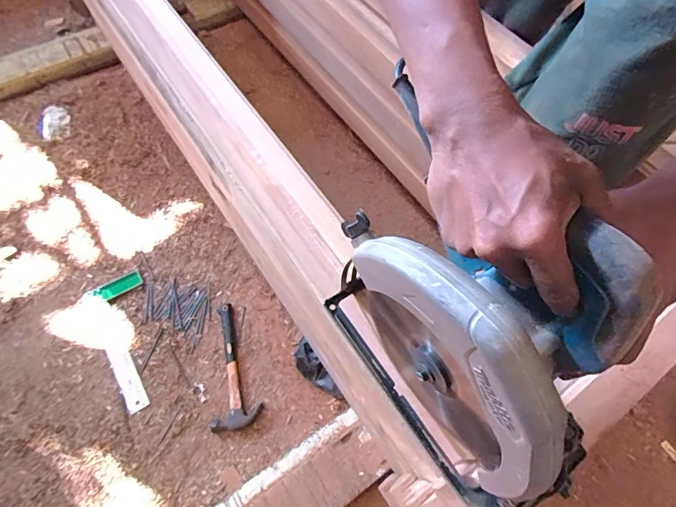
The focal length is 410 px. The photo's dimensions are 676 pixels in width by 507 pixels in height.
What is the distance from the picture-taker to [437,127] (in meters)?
0.256

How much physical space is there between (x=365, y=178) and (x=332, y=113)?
0.270 metres

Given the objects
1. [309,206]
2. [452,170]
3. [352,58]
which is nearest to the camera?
[452,170]

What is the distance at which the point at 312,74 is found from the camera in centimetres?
124.8

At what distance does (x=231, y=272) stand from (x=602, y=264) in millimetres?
902

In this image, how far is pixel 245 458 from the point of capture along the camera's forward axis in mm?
829

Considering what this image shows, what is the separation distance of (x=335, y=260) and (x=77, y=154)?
1109mm

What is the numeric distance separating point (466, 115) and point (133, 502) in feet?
2.995

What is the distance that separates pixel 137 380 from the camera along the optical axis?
900 millimetres

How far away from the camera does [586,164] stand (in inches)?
9.33

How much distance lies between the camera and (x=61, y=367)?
2.981ft

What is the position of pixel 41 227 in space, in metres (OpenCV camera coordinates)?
(-0.780, -0.068, 1.082)

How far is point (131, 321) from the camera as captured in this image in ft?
3.131

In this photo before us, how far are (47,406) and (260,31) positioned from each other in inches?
50.93

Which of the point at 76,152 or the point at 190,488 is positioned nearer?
the point at 190,488

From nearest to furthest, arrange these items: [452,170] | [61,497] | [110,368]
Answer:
[452,170] < [61,497] < [110,368]

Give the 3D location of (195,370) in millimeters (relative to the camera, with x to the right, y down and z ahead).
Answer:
(-315, 259, 908)

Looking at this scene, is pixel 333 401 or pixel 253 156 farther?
pixel 333 401

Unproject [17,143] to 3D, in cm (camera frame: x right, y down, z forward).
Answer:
(-93.8, -32.1, 120.4)

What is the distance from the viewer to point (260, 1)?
1286 mm

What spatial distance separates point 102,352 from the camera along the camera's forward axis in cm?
92.8

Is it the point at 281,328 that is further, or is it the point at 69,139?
the point at 69,139

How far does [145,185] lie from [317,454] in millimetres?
843
